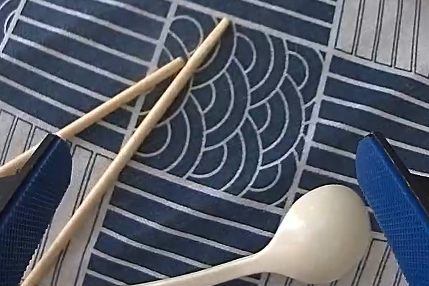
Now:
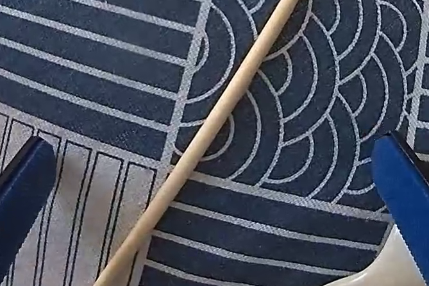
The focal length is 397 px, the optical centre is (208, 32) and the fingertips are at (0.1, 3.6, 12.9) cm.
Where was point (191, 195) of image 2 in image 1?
[134, 180]
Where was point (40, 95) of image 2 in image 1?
[39, 101]
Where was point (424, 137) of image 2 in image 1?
[317, 154]
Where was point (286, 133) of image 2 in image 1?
[207, 141]
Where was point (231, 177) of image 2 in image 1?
[165, 170]
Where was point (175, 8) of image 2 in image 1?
[138, 48]
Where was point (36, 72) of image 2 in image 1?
[38, 85]
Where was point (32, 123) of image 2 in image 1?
[31, 121]
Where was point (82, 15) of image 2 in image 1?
[73, 47]
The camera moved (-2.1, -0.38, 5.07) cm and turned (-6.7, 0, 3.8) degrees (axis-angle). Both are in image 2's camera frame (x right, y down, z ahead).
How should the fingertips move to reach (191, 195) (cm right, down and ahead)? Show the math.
Match in image 1: (134, 180)
Lens distortion: noticeable, but triangulation still works here
Corrected for the turn = (134, 180) rotated by (6.7, 0, -3.8) degrees = (145, 133)
Parallax in y = 133 - 195 = -62 px
Pixels from centre = 133 - 32 = 101 px
Depth = (focal length * move down - pixels from centre * move ahead) / parallax = (397 * (-0.38) - 101 * 5.07) / (-62) = (-150.86 - 512.07) / (-62) = -662.93 / (-62) = 10.7 cm
Right of the camera ≈ -0.5 cm
Down from the camera ≈ 4.7 cm
Offset = (right, down, depth) - fingertips = (-0.5, 4.7, 10.7) - (0.1, 3.6, 12.9) = (-0.6, 1.1, -2.2) cm
Between the fingers? yes
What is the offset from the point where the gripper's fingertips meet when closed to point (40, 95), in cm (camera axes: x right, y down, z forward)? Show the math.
Match in image 1: (39, 101)
Lens distortion: too large to triangulate
Depth by eye ≈ 11.7 cm
Right of the camera ≈ -5.3 cm
Down from the camera ≈ 2.0 cm
Offset = (right, down, depth) - fingertips = (-5.3, 2.0, 11.7) - (0.1, 3.6, 12.9) = (-5.4, -1.6, -1.2) cm
Between the fingers? no
